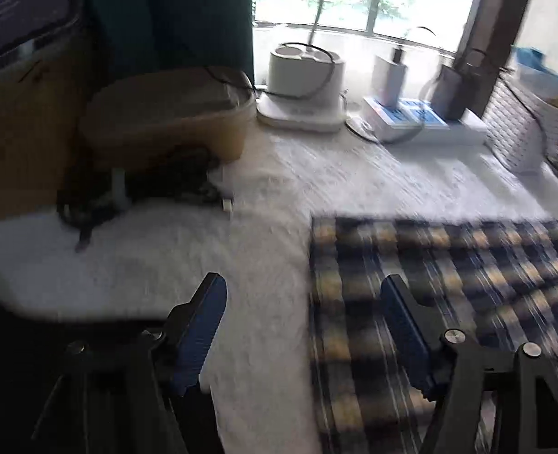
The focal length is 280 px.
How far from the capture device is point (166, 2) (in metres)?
0.188

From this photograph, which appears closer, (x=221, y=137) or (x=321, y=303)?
(x=321, y=303)

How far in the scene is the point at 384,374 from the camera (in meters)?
0.145

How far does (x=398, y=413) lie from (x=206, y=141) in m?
0.235

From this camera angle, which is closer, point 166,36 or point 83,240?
point 83,240

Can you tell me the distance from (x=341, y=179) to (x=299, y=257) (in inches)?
3.66

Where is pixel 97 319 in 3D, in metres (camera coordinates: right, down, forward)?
(-0.119, 0.061, 0.150)

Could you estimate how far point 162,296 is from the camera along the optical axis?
171 millimetres

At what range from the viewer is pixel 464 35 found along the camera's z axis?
291mm

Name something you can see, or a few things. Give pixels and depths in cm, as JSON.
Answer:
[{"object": "tan rounded case", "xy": [169, 119], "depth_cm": 19.7}]

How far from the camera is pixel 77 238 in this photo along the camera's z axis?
7.36 inches

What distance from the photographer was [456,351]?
2.49 inches

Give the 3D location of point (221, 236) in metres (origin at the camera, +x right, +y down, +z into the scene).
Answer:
(-0.042, 0.007, 0.203)

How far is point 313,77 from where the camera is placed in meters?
0.281

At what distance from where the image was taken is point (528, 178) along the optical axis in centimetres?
27.3

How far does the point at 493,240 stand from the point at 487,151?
0.176m

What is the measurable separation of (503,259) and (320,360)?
183 mm

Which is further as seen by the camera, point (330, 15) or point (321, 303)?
point (330, 15)
